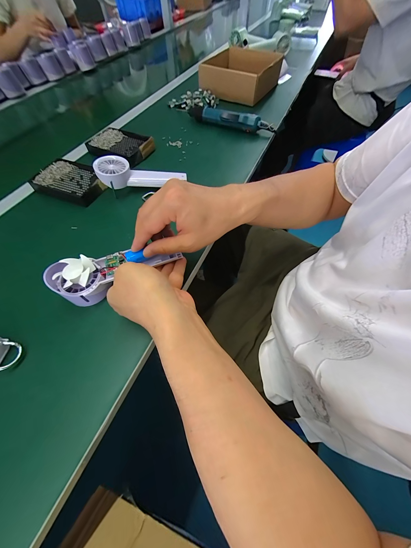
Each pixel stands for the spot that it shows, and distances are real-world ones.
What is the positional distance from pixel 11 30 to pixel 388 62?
5.126 ft

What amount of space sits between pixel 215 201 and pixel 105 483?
0.41 metres

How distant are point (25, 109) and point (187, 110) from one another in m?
0.62

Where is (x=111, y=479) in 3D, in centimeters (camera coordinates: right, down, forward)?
(-13.5, 29.5, 28.8)

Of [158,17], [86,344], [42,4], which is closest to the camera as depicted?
[86,344]

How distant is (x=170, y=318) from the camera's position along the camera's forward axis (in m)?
0.19

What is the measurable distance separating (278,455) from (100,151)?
60.9cm

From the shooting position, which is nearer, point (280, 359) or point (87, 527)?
point (87, 527)

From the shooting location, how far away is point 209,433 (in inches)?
6.08

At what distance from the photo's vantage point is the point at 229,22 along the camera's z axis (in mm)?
1664

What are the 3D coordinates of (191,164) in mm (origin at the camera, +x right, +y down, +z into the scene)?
(-34, -264, 485)

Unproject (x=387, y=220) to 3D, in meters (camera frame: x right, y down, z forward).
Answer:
(0.211, -0.062, 0.233)

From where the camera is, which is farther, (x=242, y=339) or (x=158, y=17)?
(x=158, y=17)

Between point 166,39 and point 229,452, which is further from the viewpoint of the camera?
point 166,39

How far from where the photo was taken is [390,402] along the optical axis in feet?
0.49

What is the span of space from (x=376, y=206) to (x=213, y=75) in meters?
0.67

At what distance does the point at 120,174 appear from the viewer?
371 millimetres

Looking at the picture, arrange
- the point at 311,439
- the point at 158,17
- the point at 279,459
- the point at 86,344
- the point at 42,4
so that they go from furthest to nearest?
the point at 158,17 → the point at 42,4 → the point at 311,439 → the point at 86,344 → the point at 279,459

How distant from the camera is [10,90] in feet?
2.16

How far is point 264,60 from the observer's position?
75.6cm

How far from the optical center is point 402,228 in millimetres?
202

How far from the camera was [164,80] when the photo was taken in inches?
59.07

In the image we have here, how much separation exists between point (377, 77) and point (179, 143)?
925mm
